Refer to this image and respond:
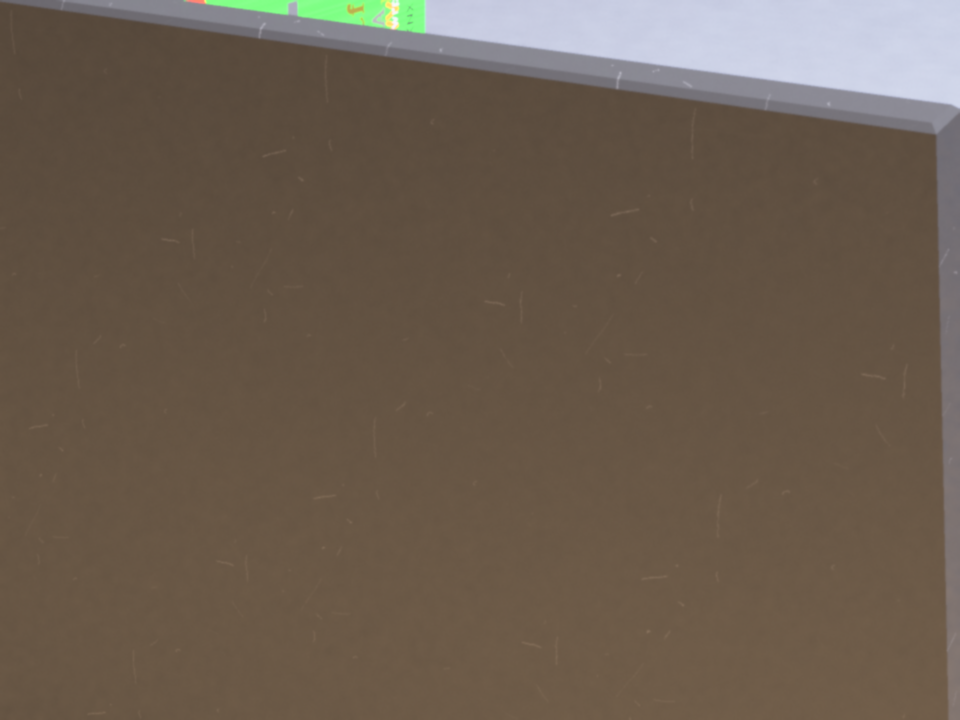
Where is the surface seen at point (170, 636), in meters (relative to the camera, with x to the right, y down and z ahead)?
(-0.052, 0.046, 0.453)

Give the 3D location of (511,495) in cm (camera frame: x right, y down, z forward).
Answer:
(0.5, 2.0, 39.6)

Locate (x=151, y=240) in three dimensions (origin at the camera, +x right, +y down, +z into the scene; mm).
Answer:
(-50, -18, 412)

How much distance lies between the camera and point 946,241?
1.112 ft

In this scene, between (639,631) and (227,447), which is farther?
(227,447)

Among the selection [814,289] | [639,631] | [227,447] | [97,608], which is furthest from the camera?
[97,608]

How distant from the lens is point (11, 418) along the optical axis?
450mm

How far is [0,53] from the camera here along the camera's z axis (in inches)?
16.19

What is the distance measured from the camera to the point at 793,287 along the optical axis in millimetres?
352

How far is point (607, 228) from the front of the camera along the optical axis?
36.4 cm

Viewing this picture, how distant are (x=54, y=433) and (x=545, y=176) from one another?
119 millimetres

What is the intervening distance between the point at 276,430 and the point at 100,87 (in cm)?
5.9

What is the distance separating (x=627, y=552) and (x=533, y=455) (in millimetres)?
19

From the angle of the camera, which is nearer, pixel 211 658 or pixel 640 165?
pixel 640 165

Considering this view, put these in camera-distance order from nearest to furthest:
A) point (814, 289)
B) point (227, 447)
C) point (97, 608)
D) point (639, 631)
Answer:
point (814, 289) → point (639, 631) → point (227, 447) → point (97, 608)

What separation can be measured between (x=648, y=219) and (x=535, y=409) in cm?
4.0

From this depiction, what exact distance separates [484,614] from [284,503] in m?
0.04

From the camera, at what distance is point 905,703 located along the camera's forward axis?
37.4cm

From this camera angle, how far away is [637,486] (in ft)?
1.25

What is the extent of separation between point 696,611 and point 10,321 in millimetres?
127

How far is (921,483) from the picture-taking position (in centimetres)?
35.5

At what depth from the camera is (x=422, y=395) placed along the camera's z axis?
1.300 feet
